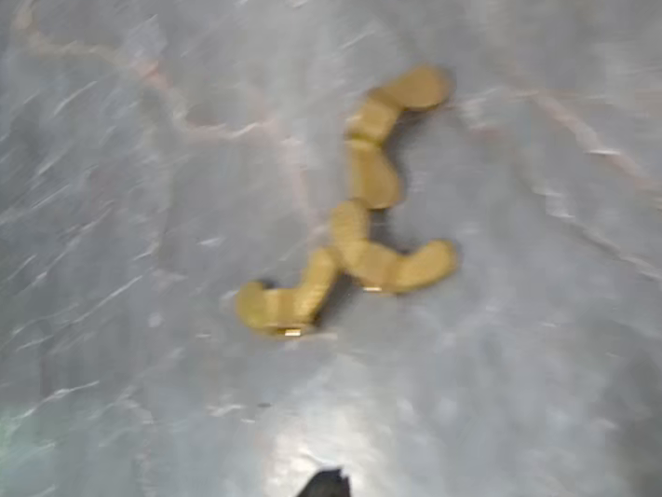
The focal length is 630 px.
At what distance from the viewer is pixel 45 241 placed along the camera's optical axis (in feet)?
0.863

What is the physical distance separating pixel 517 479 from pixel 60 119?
0.717 ft

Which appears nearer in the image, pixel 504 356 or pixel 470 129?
pixel 504 356

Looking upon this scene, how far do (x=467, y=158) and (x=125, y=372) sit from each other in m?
0.125

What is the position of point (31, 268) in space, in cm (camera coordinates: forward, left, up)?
(26.2, 10.1, -0.4)

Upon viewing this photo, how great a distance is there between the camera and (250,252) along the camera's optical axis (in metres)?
0.222

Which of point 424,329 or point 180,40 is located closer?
point 424,329

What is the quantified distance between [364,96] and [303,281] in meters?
0.066

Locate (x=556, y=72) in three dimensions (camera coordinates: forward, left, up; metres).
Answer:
(0.190, -0.073, 0.053)

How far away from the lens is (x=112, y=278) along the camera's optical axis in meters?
0.244

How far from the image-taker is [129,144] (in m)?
0.262

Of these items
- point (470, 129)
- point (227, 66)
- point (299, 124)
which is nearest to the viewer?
point (470, 129)

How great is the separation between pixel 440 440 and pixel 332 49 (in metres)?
0.133

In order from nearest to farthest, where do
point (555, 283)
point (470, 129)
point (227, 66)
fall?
point (555, 283), point (470, 129), point (227, 66)

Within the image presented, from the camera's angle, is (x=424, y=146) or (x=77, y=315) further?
(x=77, y=315)

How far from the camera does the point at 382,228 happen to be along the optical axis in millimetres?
202

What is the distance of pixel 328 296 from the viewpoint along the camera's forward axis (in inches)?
8.03

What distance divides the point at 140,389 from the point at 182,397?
1.6 centimetres

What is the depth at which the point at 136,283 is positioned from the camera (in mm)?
238

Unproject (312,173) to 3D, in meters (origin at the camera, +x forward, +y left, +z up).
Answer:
(0.221, 0.005, 0.024)

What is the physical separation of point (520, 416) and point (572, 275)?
3.8 cm

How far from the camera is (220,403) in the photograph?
0.210 meters

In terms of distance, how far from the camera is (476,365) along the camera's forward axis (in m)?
0.177
